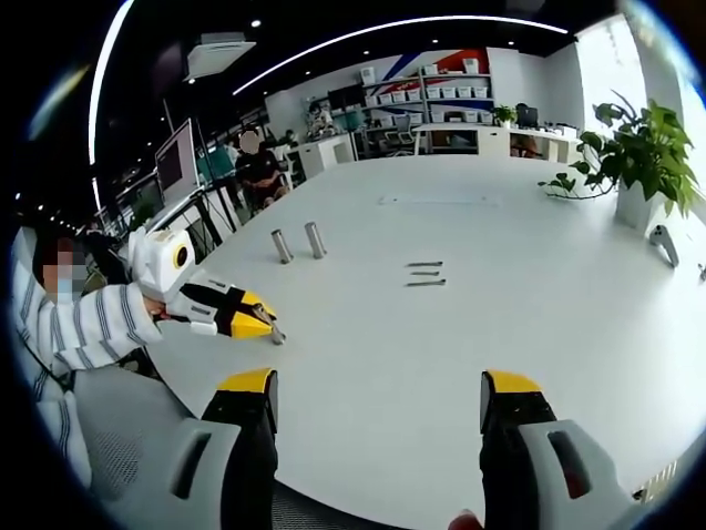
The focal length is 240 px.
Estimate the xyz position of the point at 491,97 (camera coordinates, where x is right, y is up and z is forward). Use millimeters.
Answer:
(2727, 3463, 3222)

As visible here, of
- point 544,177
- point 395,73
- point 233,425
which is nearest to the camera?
point 233,425

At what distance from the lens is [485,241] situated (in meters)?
0.349

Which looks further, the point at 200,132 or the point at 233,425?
the point at 200,132

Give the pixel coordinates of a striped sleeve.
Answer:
(88, 320)

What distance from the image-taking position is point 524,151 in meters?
2.524

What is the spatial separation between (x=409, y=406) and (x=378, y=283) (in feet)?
0.593

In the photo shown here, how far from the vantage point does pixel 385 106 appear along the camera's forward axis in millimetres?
4415

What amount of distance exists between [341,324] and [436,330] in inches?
4.45

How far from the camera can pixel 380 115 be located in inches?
180.59

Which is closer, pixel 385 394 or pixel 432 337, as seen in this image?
pixel 385 394

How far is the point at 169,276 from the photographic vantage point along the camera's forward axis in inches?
7.59

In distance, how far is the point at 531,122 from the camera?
2.147 m

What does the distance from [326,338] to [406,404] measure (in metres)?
0.123

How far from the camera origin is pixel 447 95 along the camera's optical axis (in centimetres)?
364.0

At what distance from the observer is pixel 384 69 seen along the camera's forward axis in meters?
3.936

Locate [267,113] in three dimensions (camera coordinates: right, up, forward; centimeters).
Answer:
(-235.7, 405.8, 506.2)

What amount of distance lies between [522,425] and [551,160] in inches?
151.15
